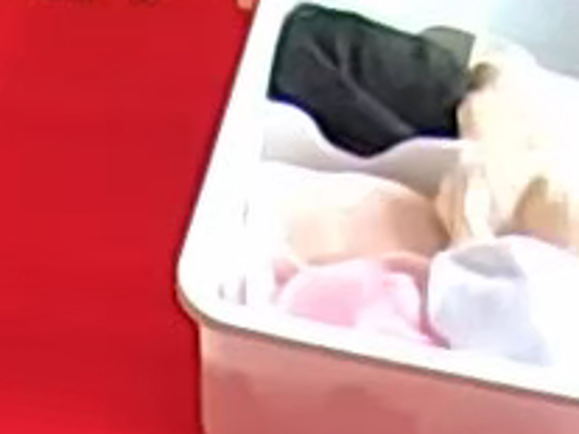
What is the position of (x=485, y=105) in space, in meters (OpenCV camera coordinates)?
(0.063, -0.036, 0.560)

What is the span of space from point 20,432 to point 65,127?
0.429ft

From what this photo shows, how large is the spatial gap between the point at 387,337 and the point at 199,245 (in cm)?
7.1

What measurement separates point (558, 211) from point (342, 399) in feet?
0.304

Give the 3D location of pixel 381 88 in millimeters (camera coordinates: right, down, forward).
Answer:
(30, -42, 562)

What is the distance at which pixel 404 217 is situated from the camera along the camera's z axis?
0.537m

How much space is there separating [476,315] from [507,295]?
0.010 meters

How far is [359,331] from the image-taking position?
0.482 metres

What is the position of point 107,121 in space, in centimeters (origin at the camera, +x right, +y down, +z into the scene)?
(-6.3, -3.3, 60.4)

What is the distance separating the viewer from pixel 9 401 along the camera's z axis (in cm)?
51.9

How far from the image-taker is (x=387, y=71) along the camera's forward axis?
0.561m

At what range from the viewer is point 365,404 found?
48.3cm

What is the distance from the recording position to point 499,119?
558 millimetres

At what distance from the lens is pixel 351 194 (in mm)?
541

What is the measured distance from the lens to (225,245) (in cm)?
52.4

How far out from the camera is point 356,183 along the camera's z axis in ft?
1.784
